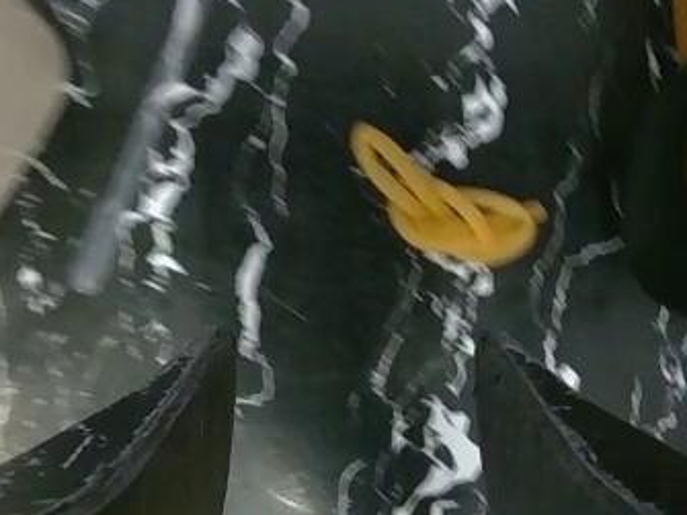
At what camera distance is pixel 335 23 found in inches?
13.52

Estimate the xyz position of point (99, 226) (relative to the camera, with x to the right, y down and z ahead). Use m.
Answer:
(-0.103, -0.013, 0.342)

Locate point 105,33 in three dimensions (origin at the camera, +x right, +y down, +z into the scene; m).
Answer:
(-0.100, -0.094, 0.339)

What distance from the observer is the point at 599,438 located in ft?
0.303

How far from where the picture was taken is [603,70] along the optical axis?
1.145 ft

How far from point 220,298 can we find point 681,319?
20.5cm

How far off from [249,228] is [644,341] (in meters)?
0.182

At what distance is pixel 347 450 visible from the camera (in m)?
0.351

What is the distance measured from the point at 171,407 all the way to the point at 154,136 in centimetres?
25.4

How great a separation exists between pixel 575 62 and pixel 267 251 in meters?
0.158

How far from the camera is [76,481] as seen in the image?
8.1 cm

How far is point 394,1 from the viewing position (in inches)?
13.54

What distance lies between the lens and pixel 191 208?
34.4cm

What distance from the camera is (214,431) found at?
0.129 meters

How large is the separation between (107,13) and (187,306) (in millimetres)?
128

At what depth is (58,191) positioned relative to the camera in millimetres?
341

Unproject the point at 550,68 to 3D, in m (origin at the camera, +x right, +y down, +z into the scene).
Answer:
(0.091, -0.083, 0.348)

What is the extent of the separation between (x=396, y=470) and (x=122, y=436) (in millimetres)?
272
